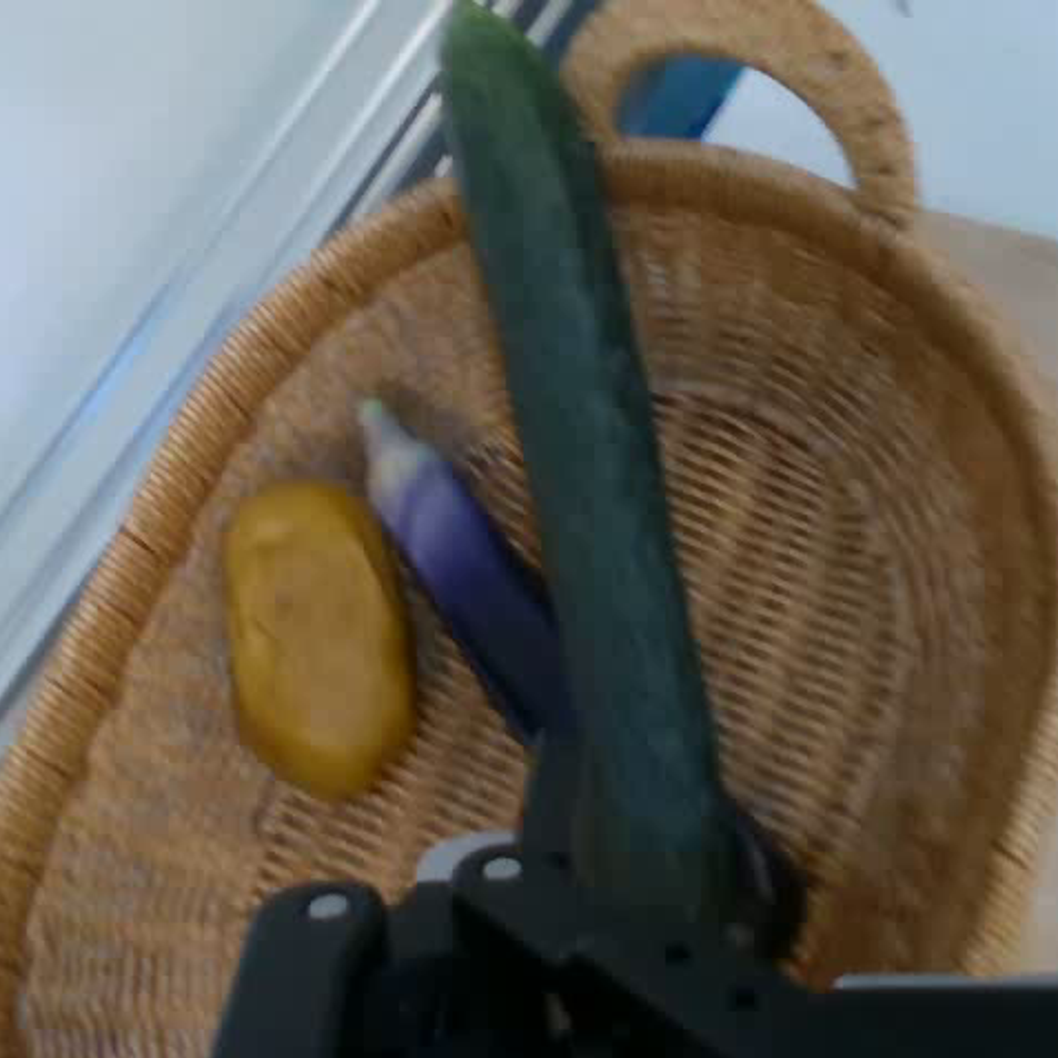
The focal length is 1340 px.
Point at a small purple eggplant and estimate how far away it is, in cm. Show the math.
Position in the image: (466, 573)
Opposite edges: (426, 592), (507, 541)
Size in the image = sqrt((507 - 426)^2 + (592 - 541)^2) = 96 px
True size ≈ 2.9 cm
Depth = focal length * true size / size in the image = 1340 * 2.9 / 96 = 40.5 cm
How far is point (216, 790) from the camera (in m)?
0.419
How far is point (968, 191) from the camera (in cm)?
46.3
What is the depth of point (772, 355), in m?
0.421
